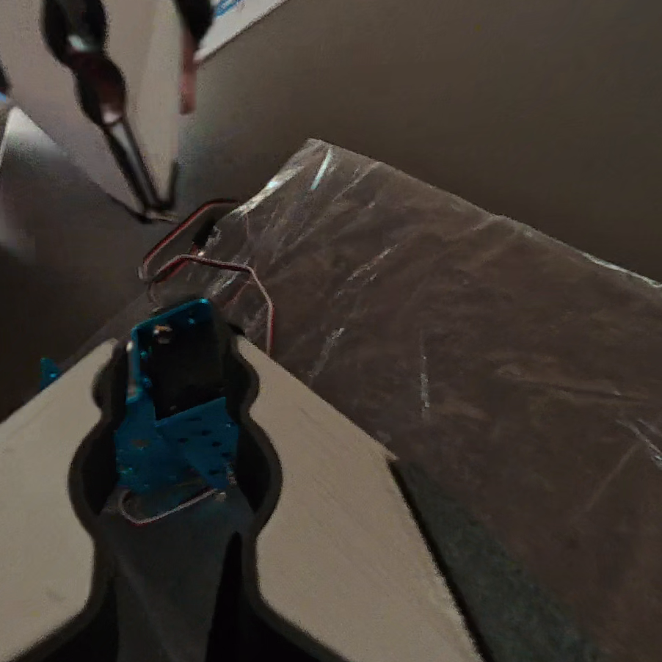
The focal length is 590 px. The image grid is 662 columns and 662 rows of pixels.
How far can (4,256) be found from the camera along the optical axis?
343 millimetres

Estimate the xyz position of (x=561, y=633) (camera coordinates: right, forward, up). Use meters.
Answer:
(0.025, 0.073, -0.035)

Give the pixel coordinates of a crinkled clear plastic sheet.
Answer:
(547, 385)

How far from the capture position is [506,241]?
21.9 cm

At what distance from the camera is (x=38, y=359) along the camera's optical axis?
27.3 centimetres

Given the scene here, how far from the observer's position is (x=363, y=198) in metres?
0.254

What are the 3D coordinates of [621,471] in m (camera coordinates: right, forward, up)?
(0.068, 0.166, -0.036)

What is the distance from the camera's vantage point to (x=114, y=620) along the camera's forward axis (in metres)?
0.072

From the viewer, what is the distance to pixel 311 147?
0.286 m

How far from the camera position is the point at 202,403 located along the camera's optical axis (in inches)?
6.25

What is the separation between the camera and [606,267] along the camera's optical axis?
0.661 feet

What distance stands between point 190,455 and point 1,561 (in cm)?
10.2
